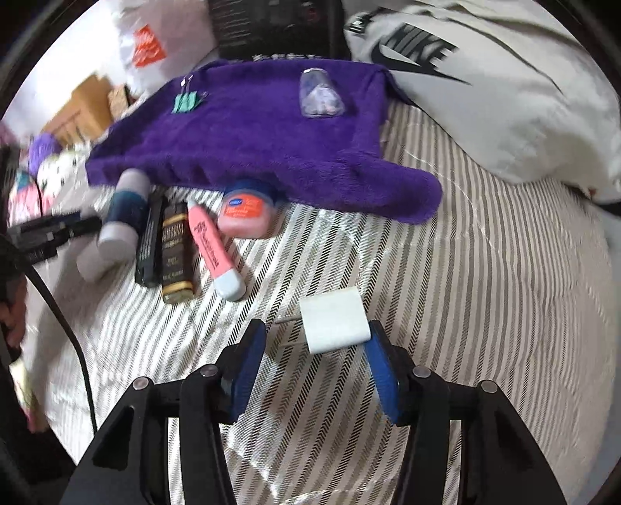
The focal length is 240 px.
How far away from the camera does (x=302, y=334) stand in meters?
0.124

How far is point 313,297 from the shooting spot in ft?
0.356

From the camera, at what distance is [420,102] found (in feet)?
0.636

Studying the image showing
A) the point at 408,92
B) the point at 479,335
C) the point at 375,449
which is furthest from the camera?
the point at 408,92

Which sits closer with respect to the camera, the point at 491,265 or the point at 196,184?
the point at 491,265

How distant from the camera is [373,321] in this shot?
0.355 ft

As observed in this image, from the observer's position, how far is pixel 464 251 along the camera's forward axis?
139mm

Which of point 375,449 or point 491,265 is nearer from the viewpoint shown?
point 375,449

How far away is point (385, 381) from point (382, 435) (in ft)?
0.167

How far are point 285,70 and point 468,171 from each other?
0.797ft

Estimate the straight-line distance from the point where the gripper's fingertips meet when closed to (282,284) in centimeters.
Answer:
3.3

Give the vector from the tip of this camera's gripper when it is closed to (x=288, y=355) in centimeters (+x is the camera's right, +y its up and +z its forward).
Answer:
(-1.5, -1.2, -1.0)

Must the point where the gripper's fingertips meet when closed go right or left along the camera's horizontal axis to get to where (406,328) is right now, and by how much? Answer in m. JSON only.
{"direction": "right", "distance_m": 0.049}

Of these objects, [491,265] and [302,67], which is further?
[302,67]

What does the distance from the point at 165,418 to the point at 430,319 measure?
13.7 centimetres

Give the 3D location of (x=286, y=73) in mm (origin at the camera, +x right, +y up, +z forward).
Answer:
(-37, 239, 228)

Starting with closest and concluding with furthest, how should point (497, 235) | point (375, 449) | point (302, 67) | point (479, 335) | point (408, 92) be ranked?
point (375, 449) < point (479, 335) < point (497, 235) < point (408, 92) < point (302, 67)

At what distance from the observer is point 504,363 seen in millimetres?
106

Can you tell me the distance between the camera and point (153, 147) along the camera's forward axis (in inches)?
8.14

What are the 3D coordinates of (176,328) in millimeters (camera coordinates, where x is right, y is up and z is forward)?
(-86, -40, 126)

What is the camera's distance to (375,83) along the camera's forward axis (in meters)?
0.181

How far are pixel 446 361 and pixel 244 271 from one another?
0.429 feet

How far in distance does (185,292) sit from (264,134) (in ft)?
0.498

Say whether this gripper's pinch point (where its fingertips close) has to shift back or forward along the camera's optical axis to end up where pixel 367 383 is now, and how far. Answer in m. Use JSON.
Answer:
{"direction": "back", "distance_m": 0.019}

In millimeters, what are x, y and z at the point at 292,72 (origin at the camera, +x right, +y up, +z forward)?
(-28, 238, 225)

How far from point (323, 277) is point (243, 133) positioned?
16.2cm

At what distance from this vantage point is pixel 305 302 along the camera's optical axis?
0.352 ft
